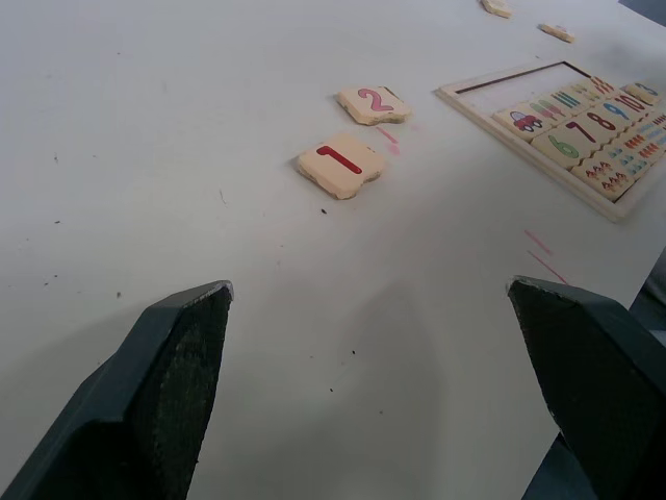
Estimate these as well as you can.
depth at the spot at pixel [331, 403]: 4 in
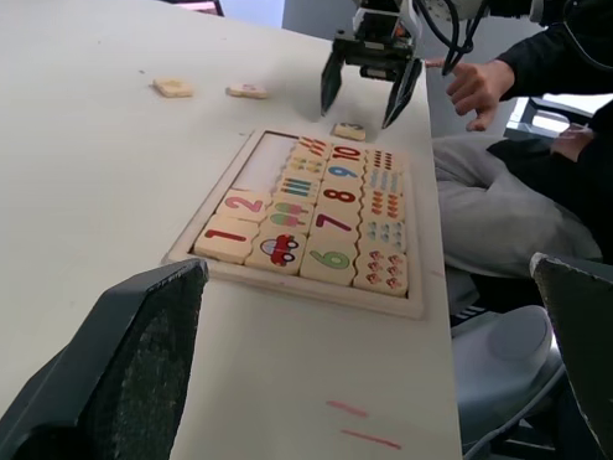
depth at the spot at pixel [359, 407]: 7 in
